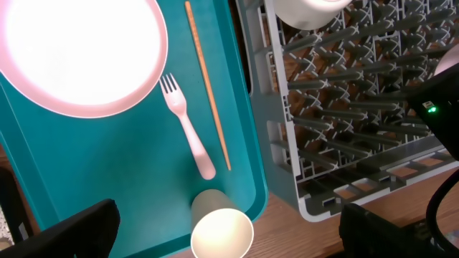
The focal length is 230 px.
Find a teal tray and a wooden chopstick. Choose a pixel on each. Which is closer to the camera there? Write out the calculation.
Teal tray: at (117, 157), depth ~ 30.9 cm
Wooden chopstick: at (222, 137), depth ~ 34.1 cm
Compare the depths: 30.9 < 34.1
Closer to the camera: teal tray
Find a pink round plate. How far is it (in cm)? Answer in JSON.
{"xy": [83, 46], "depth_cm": 27.7}
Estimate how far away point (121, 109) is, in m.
0.286
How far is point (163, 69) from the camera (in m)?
0.307
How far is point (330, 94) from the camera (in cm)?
36.5
